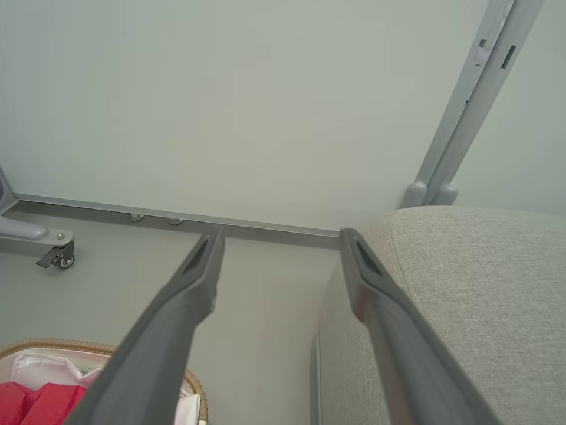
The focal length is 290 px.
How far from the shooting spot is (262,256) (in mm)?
715

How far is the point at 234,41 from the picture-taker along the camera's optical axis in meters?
0.47

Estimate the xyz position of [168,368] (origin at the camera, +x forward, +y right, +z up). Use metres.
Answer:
(0.064, -0.026, -0.035)

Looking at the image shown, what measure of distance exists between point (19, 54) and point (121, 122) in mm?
209

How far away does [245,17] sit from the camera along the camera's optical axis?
45.4 centimetres

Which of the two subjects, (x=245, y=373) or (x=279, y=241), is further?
(x=279, y=241)

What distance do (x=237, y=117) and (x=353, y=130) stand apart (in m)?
0.22

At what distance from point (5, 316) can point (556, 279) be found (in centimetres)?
83.4

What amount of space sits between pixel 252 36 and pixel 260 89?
0.09 m

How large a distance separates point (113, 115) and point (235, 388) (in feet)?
1.83

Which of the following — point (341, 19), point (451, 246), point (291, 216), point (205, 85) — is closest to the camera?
point (451, 246)

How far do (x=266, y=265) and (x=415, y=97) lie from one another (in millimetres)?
466

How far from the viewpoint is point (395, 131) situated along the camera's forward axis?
0.56 meters

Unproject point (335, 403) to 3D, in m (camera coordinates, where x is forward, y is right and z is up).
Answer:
(0.290, 0.053, -0.193)

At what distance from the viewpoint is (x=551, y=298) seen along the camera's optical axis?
0.756 feet

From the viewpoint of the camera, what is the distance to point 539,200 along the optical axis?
0.63 meters

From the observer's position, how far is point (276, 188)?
64.1cm

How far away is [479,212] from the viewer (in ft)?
1.12

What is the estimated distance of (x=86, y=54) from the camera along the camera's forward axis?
19.28 inches

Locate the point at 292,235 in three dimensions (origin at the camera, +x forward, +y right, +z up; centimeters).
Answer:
(78.9, 2.5, -6.4)

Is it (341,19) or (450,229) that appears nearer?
(450,229)

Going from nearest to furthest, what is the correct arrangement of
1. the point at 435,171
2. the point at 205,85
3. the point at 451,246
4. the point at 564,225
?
1. the point at 451,246
2. the point at 564,225
3. the point at 205,85
4. the point at 435,171

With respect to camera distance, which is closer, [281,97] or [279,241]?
[281,97]
